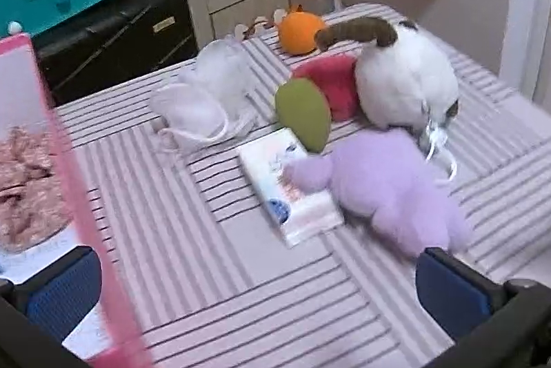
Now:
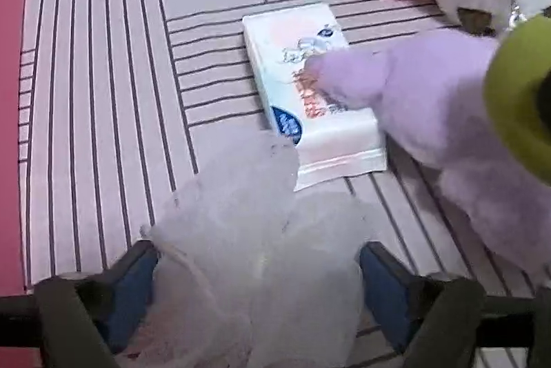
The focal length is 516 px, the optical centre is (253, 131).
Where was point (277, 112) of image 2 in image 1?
[272, 203]
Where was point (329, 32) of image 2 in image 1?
[293, 147]
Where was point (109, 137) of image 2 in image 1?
[169, 237]
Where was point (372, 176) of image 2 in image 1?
[336, 229]
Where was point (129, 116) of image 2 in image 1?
[178, 223]
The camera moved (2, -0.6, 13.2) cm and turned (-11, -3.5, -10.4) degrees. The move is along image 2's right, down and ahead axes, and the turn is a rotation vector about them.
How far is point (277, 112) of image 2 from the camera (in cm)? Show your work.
Same point in image 1: (272, 203)
Lens distortion: small
With the camera's turn undone = (272, 203) rotated by (11, 3.5, 10.4) degrees = (299, 109)
Disparity in x = 299 - 277 = 22 px
Pixels from centre = 299 - 253 = 46 px
Depth = (focal length * move right - pixels from centre * move ahead) / disparity = (516 * 2 - 46 * 13.2) / 22 = (1032 - 607.2) / 22 = 424.8 / 22 = 19.3 cm
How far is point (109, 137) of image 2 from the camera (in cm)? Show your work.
Same point in image 1: (169, 237)
Lens distortion: small
With the camera's turn undone = (169, 237) rotated by (11, 3.5, 10.4) degrees = (194, 123)
Disparity in x = 194 - 109 = 85 px
Pixels from centre = 194 - 253 = -59 px
Depth = (focal length * move right - pixels from centre * move ahead) / disparity = (516 * 2 - (-59) * 13.2) / 85 = (1032 - (-778.8)) / 85 = 1810.8 / 85 = 21.3 cm
